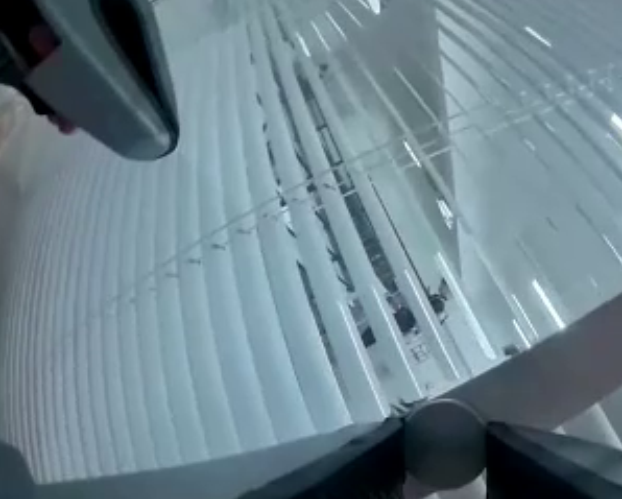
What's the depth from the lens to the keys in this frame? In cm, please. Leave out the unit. can't see any keys
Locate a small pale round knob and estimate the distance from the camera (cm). [443, 441], 9.6 centimetres
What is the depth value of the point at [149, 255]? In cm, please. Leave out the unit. 24.1
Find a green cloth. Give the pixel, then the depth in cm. can't see any green cloth
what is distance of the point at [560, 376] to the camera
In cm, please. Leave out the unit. 8.9
